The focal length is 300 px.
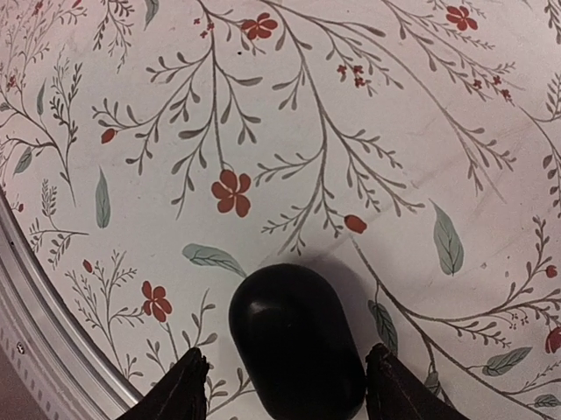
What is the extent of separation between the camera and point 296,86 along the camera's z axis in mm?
109

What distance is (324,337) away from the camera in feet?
0.272

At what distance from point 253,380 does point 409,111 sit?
11.0 centimetres

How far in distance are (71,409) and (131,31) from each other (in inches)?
10.06

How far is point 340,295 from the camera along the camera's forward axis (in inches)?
4.13

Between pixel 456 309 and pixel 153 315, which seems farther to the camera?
pixel 153 315

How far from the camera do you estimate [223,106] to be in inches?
4.59

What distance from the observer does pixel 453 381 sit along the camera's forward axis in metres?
0.093

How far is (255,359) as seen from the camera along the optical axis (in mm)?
87

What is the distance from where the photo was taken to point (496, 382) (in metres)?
0.088

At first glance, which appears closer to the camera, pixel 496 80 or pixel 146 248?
pixel 496 80

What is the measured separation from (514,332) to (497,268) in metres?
0.031

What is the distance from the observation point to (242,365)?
0.373 feet

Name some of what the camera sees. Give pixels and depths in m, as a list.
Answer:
- shut black case (297, 336): 0.082 m

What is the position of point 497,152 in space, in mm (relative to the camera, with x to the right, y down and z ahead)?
(81, -21, 91)

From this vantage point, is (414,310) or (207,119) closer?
(414,310)

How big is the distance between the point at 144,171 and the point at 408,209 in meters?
0.112

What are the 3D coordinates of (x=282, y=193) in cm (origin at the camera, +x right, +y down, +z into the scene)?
(0.0, -0.5, 11.0)
